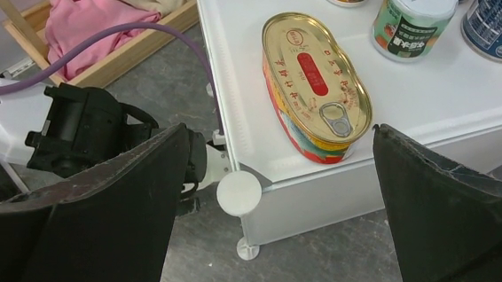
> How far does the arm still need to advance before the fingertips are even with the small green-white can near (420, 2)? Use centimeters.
19.0 cm
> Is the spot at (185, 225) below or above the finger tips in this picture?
below
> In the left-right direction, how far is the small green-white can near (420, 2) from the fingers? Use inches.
right 5.1 in
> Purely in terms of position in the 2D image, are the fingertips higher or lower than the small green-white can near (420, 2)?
lower
